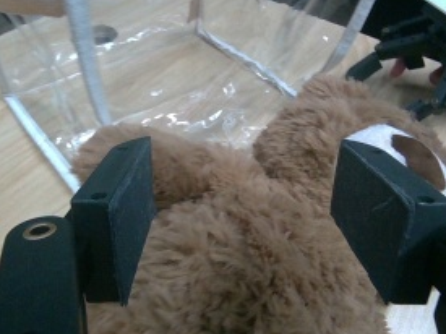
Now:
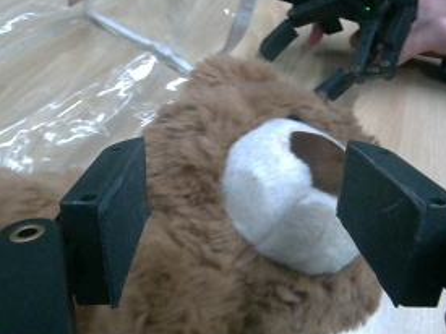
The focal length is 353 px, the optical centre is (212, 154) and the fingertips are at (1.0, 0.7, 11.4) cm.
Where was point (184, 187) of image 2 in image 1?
[304, 164]
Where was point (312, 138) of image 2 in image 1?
[408, 140]
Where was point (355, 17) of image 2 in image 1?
[439, 56]
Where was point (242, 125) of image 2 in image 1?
[351, 126]
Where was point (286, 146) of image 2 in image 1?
[388, 143]
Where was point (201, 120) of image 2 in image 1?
[321, 119]
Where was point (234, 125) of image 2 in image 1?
[345, 126]
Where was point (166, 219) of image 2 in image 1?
[290, 185]
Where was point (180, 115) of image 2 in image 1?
[301, 115]
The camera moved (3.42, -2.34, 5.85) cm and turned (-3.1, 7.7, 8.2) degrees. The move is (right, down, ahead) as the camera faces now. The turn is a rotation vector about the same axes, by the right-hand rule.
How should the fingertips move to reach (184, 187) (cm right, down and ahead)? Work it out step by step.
Same point in image 1: (304, 164)
Lens distortion: small
With the camera's turn undone = (304, 164) rotated by (3.1, -7.7, -8.2) degrees = (254, 135)
Parallax in x = 254 - 184 = 70 px
Pixels from centre = 254 - 212 = 42 px
Depth = (focal length * move right - pixels from centre * move ahead) / parallax = (353 * 3.42 - 42 * 5.85) / 70 = (1207.26 - 245.7) / 70 = 961.56 / 70 = 13.7 cm
Right of the camera = (x - centre x) * depth / focal length = (184 - 212) * 13.7 / 353 = -1.1 cm
Down from the camera = (y - centre y) * depth / focal length = (187 - 154) * 13.7 / 353 = 1.3 cm
From the fingertips = (right, down, depth) - fingertips = (-1.1, 1.3, 13.7) - (1.0, 0.7, 11.4) = (-2.1, 0.6, 2.3) cm
Between the fingers? no
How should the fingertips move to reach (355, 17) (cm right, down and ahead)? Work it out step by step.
Same point in image 1: (439, 56)
Lens distortion: small
With the camera's turn undone = (439, 56) rotated by (3.1, -7.7, -8.2) degrees = (364, 16)
Parallax in x = 364 - 355 = 9 px, too small to triangulate
Depth: about 31.1 cm
Right of the camera: about 12.7 cm
Down from the camera: about -12.2 cm
From the fingertips = (right, down, depth) - fingertips = (12.7, -12.2, 31.1) - (1.0, 0.7, 11.4) = (11.7, -12.9, 19.7) cm
Between the fingers? no
